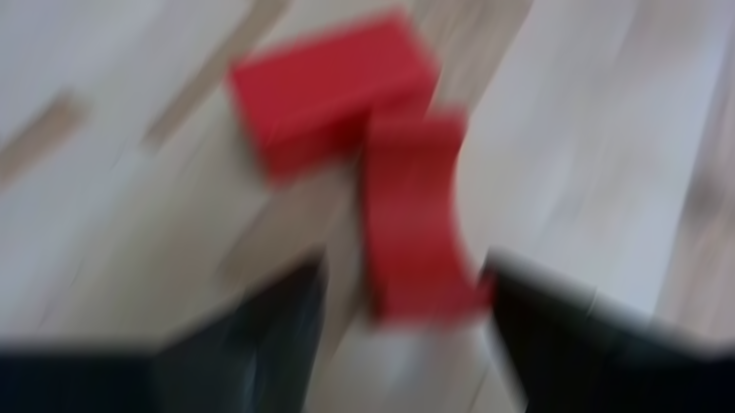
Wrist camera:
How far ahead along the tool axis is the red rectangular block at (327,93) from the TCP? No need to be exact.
2 cm
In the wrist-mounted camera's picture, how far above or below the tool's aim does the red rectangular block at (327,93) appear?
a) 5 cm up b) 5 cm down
a) 5 cm up
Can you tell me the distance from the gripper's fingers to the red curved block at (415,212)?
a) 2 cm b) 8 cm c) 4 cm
a) 2 cm
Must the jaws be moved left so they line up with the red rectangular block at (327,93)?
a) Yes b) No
a) Yes
